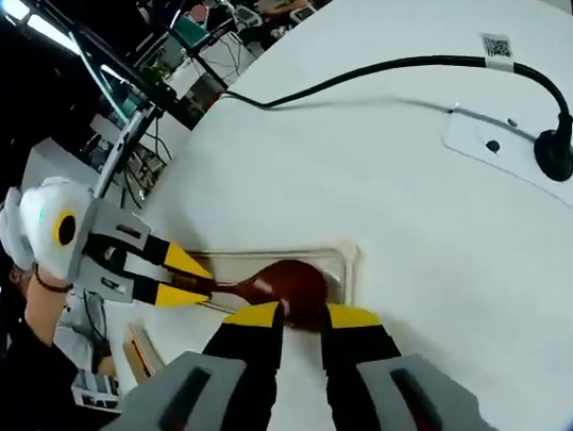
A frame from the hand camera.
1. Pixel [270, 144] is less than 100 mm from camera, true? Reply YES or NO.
NO
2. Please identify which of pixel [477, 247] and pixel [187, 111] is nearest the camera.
Pixel [477, 247]
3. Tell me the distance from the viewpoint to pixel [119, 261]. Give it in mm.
366 mm
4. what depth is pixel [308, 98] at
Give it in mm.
230 mm
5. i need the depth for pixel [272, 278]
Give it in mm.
139 mm
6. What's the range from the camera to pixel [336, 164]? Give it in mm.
168 mm
